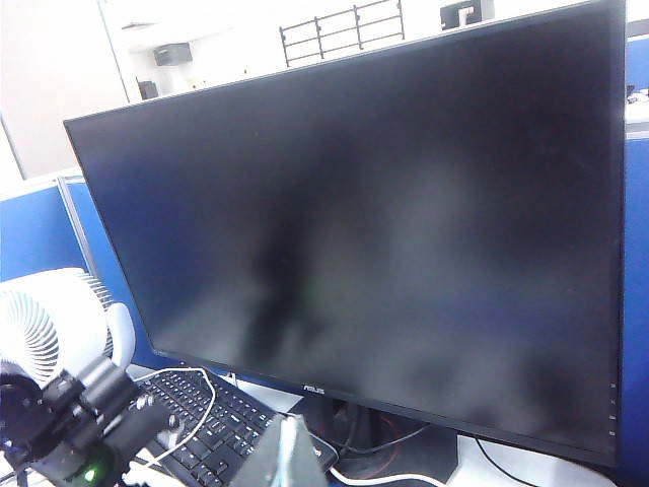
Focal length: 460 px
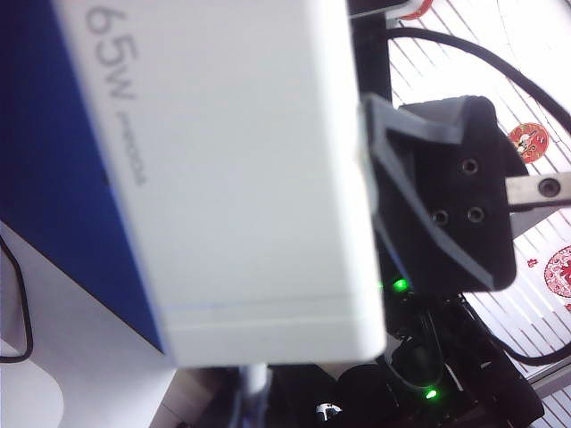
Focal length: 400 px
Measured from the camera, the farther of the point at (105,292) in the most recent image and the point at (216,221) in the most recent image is the point at (105,292) in the most recent image.
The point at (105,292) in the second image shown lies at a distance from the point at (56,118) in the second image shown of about 27.3 cm.
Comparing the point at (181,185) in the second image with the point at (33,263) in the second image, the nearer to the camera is the point at (181,185) in the second image.
